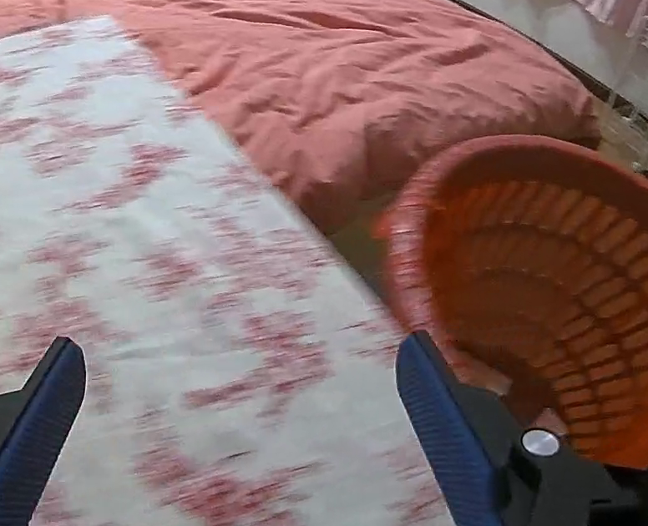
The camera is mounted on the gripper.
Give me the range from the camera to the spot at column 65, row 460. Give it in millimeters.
155 mm
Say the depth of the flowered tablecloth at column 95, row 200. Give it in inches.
9.4 in
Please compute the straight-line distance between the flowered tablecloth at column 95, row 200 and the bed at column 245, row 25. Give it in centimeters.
91.5 cm
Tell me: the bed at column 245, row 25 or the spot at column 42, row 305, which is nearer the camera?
the spot at column 42, row 305
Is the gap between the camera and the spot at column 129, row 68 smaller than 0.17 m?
no
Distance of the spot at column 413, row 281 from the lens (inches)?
9.8 in
